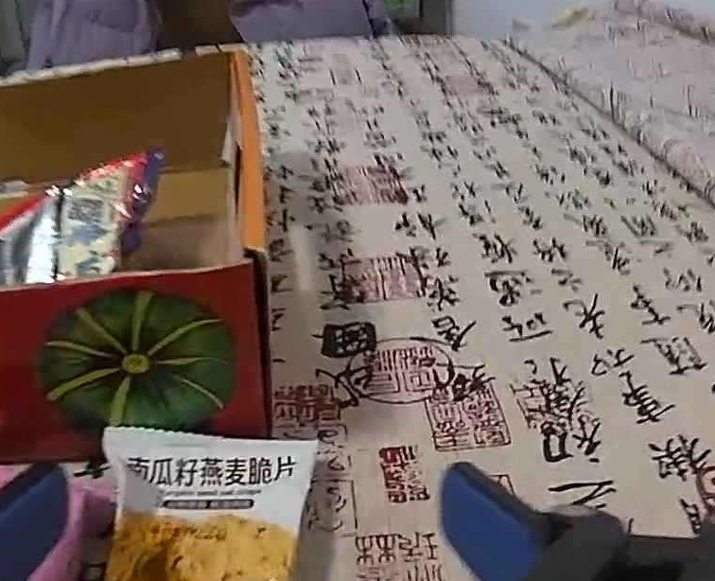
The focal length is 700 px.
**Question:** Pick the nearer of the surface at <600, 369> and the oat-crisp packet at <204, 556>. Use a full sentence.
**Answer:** Depth-wise, of the surface at <600, 369> and the oat-crisp packet at <204, 556>, the nearer is the oat-crisp packet at <204, 556>.

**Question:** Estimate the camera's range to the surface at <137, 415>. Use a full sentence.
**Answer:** Measured from the camera, the surface at <137, 415> is 19.9 centimeters away.

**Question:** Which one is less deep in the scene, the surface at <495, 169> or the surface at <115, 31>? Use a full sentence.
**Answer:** Of the two, the surface at <495, 169> and the surface at <115, 31>, the one nearest the camera is the surface at <495, 169>.

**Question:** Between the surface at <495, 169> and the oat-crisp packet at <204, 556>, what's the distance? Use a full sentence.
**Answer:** In the real scene, the surface at <495, 169> and the oat-crisp packet at <204, 556> are separated by 28.7 centimeters, point to point.

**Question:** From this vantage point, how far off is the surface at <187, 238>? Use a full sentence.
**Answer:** The surface at <187, 238> is at a depth of 32.6 centimeters.

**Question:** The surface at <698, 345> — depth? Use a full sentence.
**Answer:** From the viewpoint of this photo, the surface at <698, 345> is 26.0 centimeters away.

